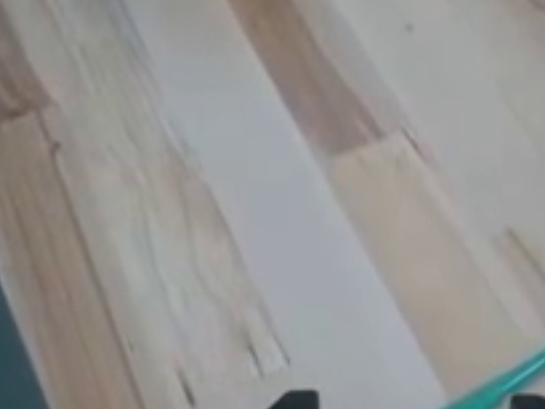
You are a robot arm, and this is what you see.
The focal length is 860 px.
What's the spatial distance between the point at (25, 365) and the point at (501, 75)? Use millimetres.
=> 220 millimetres
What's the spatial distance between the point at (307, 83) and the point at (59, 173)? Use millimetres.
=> 109 millimetres
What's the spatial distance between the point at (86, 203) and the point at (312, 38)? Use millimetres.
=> 122 millimetres
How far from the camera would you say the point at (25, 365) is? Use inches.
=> 12.2 inches
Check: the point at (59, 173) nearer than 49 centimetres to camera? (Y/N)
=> Y
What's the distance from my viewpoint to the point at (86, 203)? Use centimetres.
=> 34.9 centimetres
